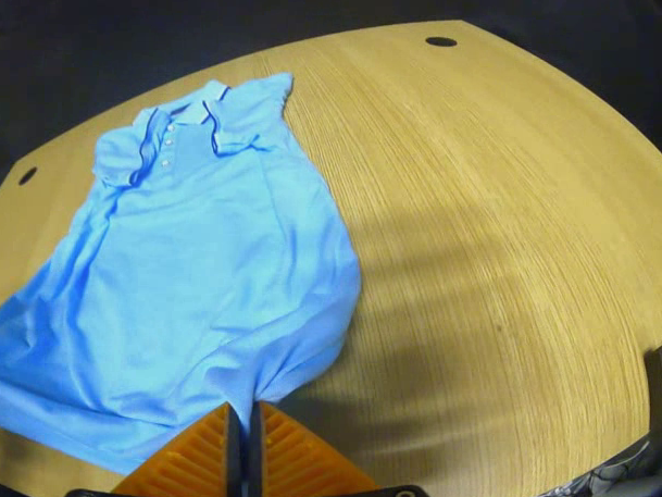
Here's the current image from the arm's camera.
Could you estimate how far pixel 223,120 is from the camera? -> 0.398 m
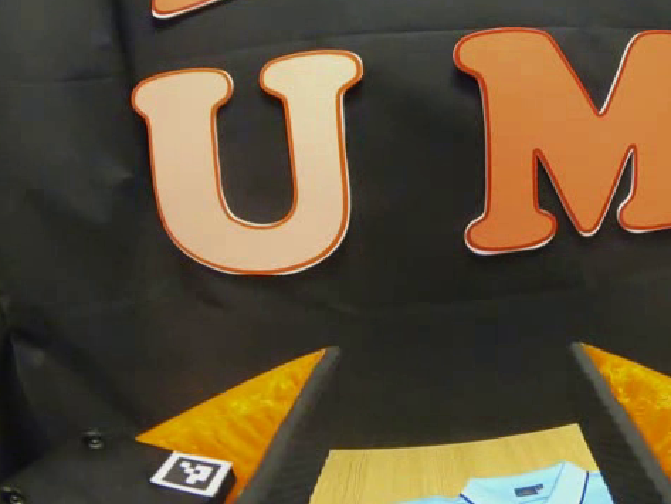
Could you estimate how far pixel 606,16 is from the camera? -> 0.459 m
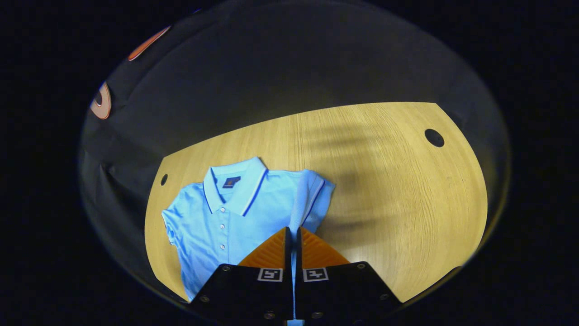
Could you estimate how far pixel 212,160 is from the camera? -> 0.344 m
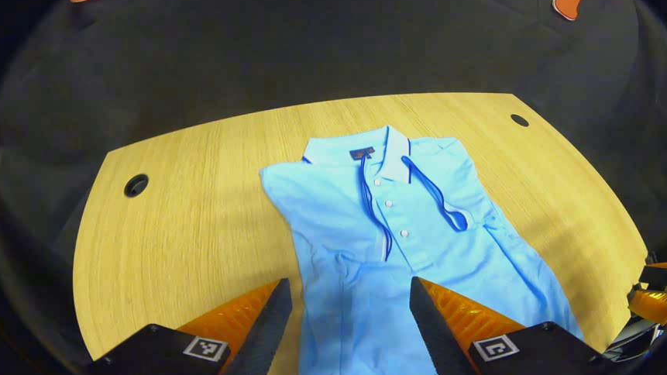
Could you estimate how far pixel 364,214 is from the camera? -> 0.301 m
